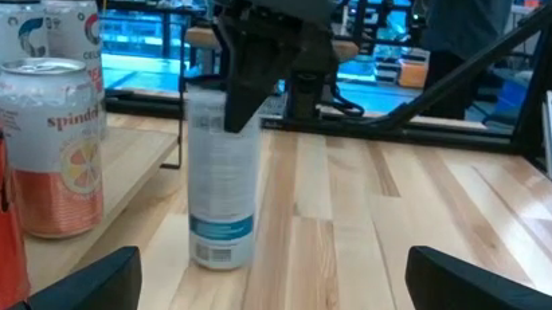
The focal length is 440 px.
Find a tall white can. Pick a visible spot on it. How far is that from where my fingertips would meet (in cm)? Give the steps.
Where the fingertips would meet: at (275, 266), depth ≈ 11.0 cm
Tall white can: at (223, 152), depth ≈ 32.0 cm
Ahead = object depth - fingertip depth = 32.0 - 11.0 = 21.0 cm
Right of the fingertips ≈ -1.8 cm
Down from the fingertips ≈ -4.7 cm
Distance = √(ahead² + right² + down²) = √(21.0² + (-1.8)² + (-4.7)²) = 21.6 cm
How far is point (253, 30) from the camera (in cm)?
26.6
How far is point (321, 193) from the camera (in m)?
0.539
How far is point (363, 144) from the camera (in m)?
0.726
